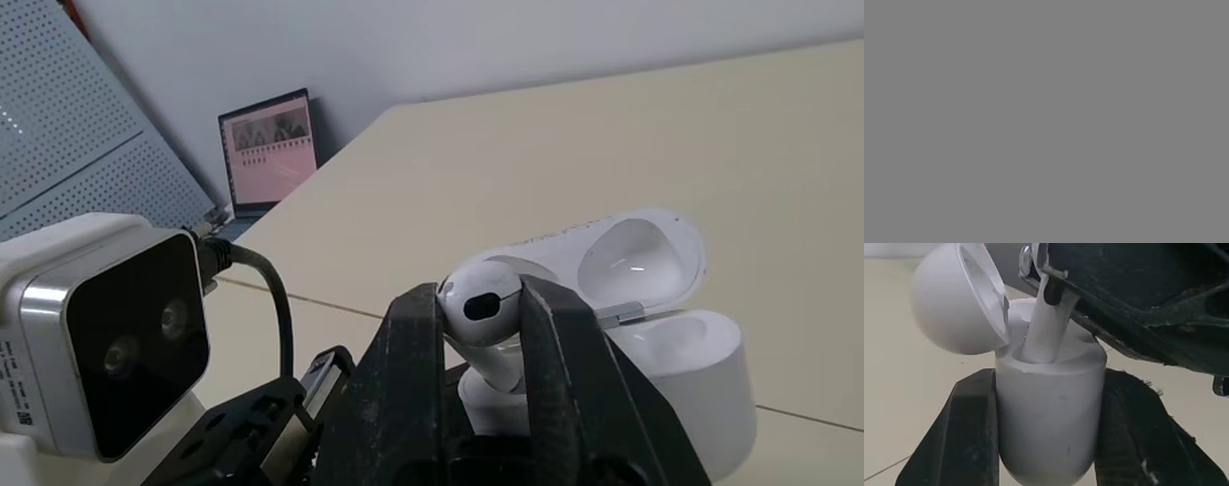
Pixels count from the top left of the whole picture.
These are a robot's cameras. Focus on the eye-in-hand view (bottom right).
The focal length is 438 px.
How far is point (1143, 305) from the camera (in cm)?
6.2
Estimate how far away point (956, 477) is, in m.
0.063
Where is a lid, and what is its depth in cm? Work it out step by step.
Position in the image: (944, 296)
Edges: (934, 250), (985, 352)
Apparent span = sqrt((985 - 934)^2 + (352 - 250)^2) = 114 px
Physical span ≈ 2.0 cm
Depth = focal length * physical span / apparent span = 438 * 2.0 / 114 = 7.7 cm
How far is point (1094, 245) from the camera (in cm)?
6.4
